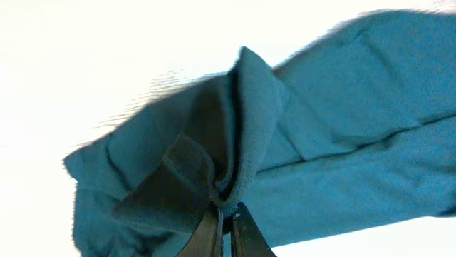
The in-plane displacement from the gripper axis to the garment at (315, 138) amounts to 12.5 cm right and 8.6 cm down.
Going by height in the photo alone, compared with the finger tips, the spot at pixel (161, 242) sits lower.
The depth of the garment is 33.0 cm.
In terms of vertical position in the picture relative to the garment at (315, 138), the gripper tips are further down.
